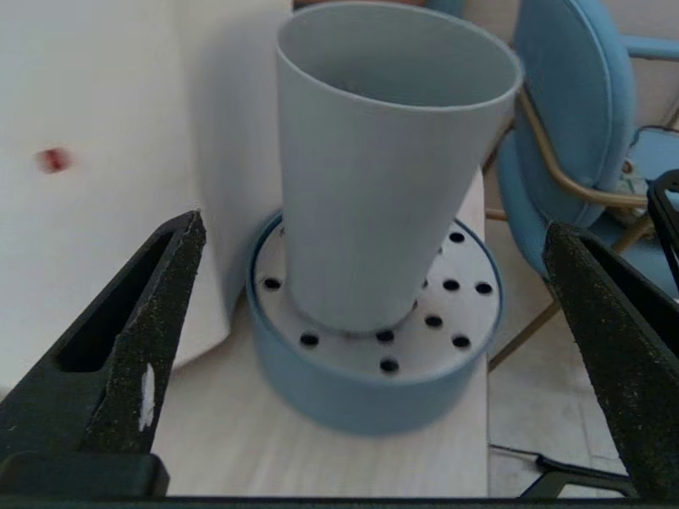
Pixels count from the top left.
> Estimate the grey-blue cup's real width, not how big it looks in the image. Measure in cm. A rough figure will do. Just the number.
6
> Please, the length of the grey-blue cup in cm? A rough figure will do. Just the number.
12
